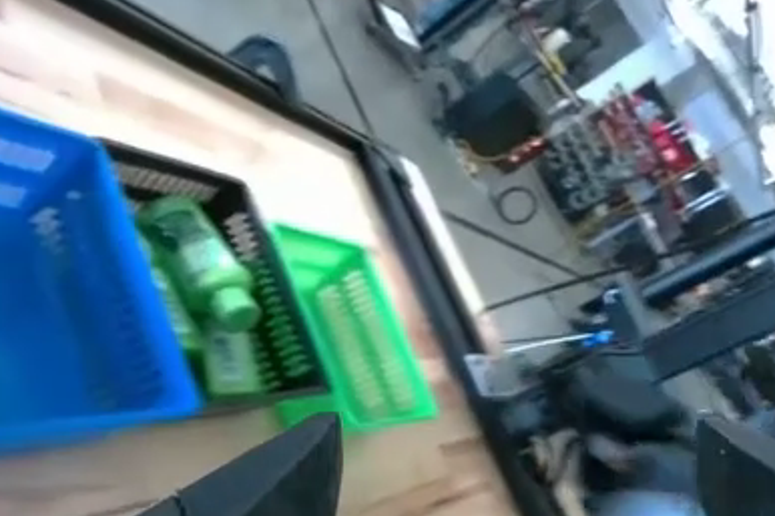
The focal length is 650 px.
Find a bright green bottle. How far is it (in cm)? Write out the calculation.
Location: (211, 280)
Edges: (175, 279), (230, 250)
Size in the image = sqrt((230 - 175)^2 + (279 - 250)^2) = 62 px
Actual size ≈ 3.4 cm
Distance = focal length * actual size / size in the image = 650 * 3.4 / 62 = 35.6 cm
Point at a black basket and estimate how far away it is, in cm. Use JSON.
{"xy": [155, 175], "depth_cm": 38.0}
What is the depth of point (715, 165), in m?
3.311
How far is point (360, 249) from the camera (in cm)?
51.4
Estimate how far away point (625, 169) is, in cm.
343.6
